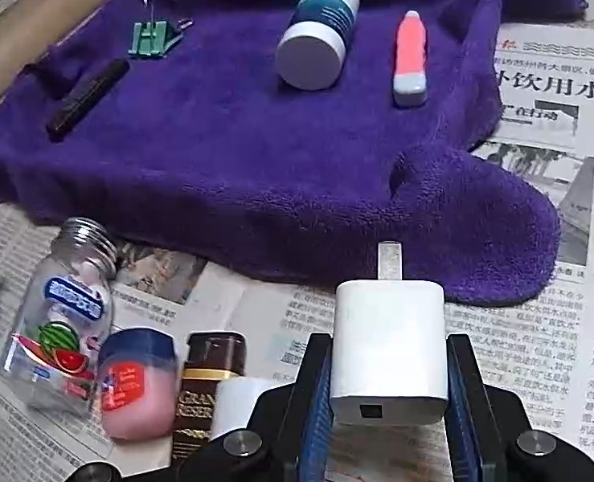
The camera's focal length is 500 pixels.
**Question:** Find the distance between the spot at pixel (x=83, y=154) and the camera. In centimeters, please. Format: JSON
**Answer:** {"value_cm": 29.2}

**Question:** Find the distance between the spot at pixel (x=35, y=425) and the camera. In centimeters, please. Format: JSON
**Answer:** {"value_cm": 18.5}

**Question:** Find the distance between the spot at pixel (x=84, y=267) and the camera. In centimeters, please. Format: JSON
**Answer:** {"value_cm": 20.0}

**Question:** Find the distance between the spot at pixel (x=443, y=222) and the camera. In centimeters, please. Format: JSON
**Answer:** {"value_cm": 15.3}

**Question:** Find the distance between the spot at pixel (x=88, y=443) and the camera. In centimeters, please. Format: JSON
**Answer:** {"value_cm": 17.3}

